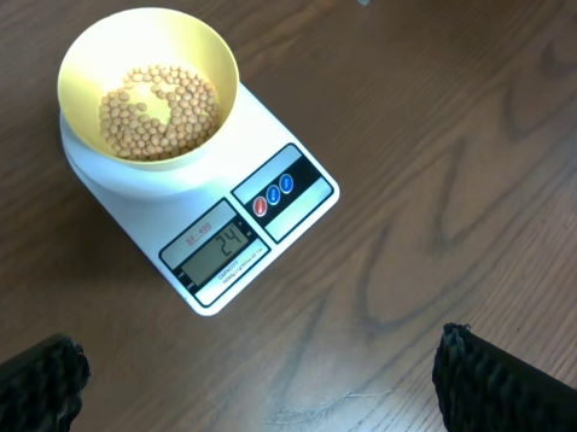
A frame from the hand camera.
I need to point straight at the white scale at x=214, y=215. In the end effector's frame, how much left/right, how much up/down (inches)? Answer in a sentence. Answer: The sideways and vertical offset from the gripper's axis to the white scale at x=214, y=215 is 1.4 inches to the left and 2.3 inches down.
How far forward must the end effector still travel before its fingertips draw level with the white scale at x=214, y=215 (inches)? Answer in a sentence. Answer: Ignoring sideways offset, the white scale at x=214, y=215 is ahead of the fingertips along the gripper's pointing direction by 7.9 inches.
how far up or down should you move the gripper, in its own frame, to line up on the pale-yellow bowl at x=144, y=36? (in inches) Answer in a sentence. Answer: The up/down offset of the pale-yellow bowl at x=144, y=36 from the tool axis, in the gripper's own frame, is 2.6 inches up.
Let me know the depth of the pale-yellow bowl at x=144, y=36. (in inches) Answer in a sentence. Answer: The distance between the lens and the pale-yellow bowl at x=144, y=36 is 11.4 inches.
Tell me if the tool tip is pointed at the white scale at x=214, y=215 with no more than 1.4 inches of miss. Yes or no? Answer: No.
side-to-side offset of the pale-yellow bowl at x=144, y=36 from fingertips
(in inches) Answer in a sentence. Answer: The left/right displacement of the pale-yellow bowl at x=144, y=36 relative to the tool tip is 3.4 inches to the left.
